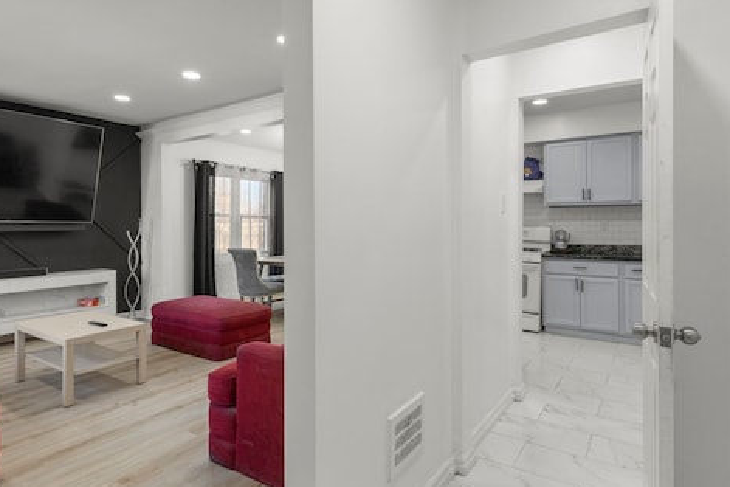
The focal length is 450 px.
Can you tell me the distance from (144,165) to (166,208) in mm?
692

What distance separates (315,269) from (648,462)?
1.52m

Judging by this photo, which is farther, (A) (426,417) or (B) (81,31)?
(B) (81,31)

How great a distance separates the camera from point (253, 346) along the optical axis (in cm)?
213

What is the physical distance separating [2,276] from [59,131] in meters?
1.65

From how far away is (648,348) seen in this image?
5.78ft

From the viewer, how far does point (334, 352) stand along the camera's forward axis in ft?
4.62

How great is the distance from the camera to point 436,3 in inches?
79.3

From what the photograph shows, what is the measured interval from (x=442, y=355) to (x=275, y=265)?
463 cm

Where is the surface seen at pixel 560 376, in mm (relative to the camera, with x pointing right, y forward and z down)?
(1597, 3692, 1078)

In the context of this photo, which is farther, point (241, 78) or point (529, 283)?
point (529, 283)

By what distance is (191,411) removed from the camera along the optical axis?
9.69 feet

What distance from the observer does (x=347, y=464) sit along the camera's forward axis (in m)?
1.49

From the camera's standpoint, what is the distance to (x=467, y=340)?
2357 mm

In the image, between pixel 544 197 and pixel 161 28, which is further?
pixel 544 197

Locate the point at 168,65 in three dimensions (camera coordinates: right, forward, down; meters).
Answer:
(-1.67, 3.73, -1.51)

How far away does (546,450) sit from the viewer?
248 centimetres

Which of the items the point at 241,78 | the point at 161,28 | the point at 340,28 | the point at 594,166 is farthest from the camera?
the point at 594,166

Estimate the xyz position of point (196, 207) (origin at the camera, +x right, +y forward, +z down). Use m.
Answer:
(-2.30, 6.04, -0.50)

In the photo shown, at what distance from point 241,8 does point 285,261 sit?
2161 mm

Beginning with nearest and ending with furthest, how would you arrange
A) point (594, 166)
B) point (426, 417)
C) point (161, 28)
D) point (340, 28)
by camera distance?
point (340, 28) → point (426, 417) → point (161, 28) → point (594, 166)

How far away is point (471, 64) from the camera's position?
241 centimetres

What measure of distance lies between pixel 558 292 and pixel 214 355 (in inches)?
145
